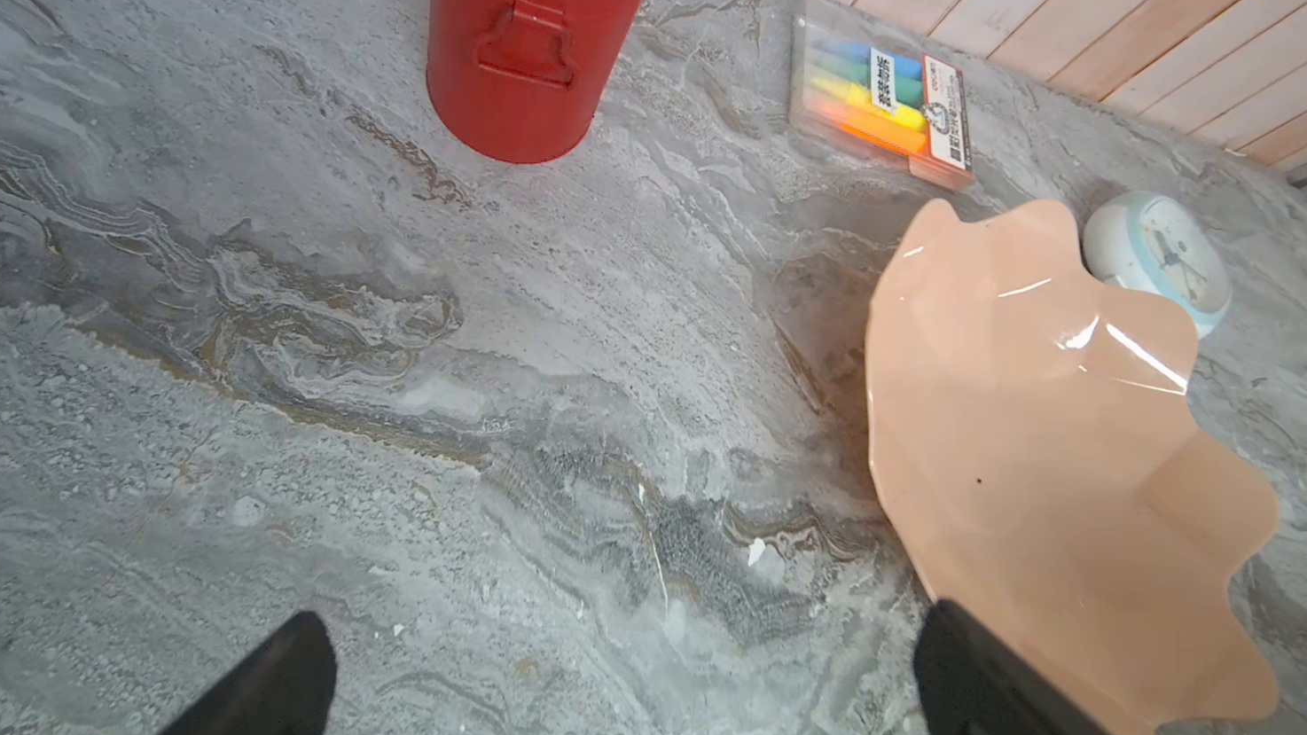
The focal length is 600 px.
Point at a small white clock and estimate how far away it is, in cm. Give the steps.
Position in the image: (1151, 251)
Endpoints: (1093, 214), (1231, 294)
Size in pixels = sqrt((1231 - 1093)^2 + (294 - 214)^2) = 160 px
True size: about 10.9 cm
Distance from the camera = focal length * true size / size in pixels = 600 * 10.9 / 160 = 40.9 cm
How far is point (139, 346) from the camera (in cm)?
23.3
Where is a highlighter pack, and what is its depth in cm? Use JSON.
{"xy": [880, 96], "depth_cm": 39.7}
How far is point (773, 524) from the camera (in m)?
0.291
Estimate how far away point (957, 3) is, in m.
0.486
